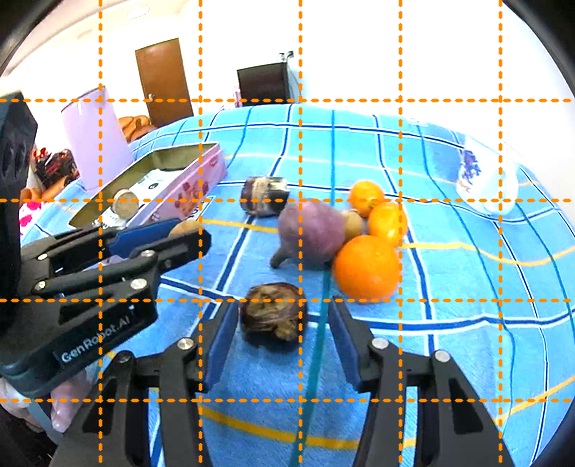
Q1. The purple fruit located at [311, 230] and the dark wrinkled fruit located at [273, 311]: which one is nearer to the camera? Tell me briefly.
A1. The dark wrinkled fruit.

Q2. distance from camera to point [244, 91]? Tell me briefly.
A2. About 182.1cm from the camera.

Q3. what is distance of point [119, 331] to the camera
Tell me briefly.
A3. Maybe 6.1cm.

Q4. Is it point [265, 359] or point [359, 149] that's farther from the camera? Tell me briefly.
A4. point [359, 149]

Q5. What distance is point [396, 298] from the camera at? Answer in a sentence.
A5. It's roughly 14.1cm from the lens.

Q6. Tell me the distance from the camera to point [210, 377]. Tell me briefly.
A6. Somewhere near 6.2cm.

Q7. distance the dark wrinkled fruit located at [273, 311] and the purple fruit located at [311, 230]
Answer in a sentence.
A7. I get 5.8cm.

